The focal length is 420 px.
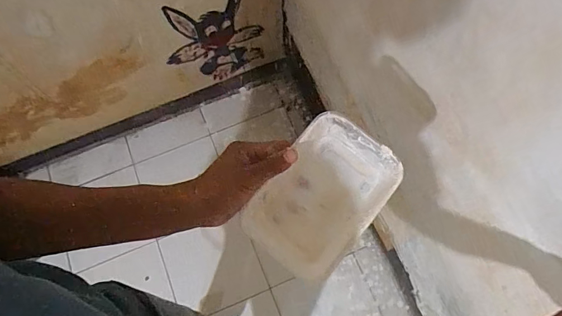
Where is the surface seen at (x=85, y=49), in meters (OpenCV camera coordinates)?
(-0.514, -0.284, 1.094)

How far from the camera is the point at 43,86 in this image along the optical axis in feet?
3.78

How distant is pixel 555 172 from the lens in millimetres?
471

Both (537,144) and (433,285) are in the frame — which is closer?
(537,144)

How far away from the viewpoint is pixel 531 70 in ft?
1.44

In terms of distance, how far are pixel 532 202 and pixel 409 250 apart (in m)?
0.58

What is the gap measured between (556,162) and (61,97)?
4.028ft

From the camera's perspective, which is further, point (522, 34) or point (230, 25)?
point (230, 25)

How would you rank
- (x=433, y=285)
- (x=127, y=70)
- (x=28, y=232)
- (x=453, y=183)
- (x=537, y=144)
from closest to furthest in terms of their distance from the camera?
1. (x=28, y=232)
2. (x=537, y=144)
3. (x=453, y=183)
4. (x=433, y=285)
5. (x=127, y=70)

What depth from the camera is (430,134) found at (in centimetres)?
71.9

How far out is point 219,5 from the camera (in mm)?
1144

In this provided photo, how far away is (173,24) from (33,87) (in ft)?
1.37

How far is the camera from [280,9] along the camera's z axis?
51.06 inches

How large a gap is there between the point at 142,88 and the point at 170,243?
0.50 meters

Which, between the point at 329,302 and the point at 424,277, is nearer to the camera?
the point at 424,277

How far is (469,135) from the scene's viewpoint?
61.0 cm

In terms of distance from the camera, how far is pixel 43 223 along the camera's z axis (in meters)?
0.41

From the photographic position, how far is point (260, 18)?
130.8cm

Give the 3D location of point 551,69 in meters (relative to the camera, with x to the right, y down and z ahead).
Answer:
(0.269, -0.088, 0.415)

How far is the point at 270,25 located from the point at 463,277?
3.062 ft

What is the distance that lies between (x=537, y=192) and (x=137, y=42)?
40.27 inches

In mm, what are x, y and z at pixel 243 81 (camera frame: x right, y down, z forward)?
(-137, -277, 1516)

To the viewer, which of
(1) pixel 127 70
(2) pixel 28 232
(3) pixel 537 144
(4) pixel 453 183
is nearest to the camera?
(2) pixel 28 232
